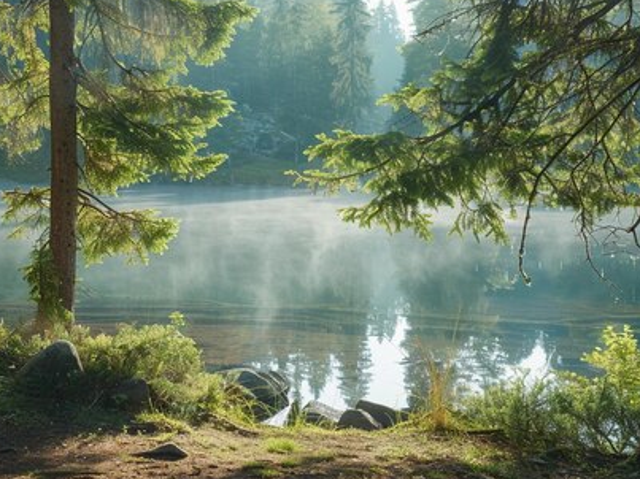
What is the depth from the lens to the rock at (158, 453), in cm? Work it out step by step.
Opposite edges: (135, 454), (188, 454)
Actual size across the view ≈ 38.2 cm
Apparent size = 188 − 135 = 53 px
Focal length ≈ 720 px
Depth = focal length × actual size ÷ apparent size = 720 × 38.2 ÷ 53 = 518.9 cm
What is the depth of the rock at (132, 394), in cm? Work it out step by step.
Opposite edges: (113, 394), (151, 394)
Actual size across the view ≈ 34.3 cm
Apparent size = 151 − 113 = 38 px
Depth = focal length × actual size ÷ apparent size = 720 × 34.3 ÷ 38 = 649.9 cm
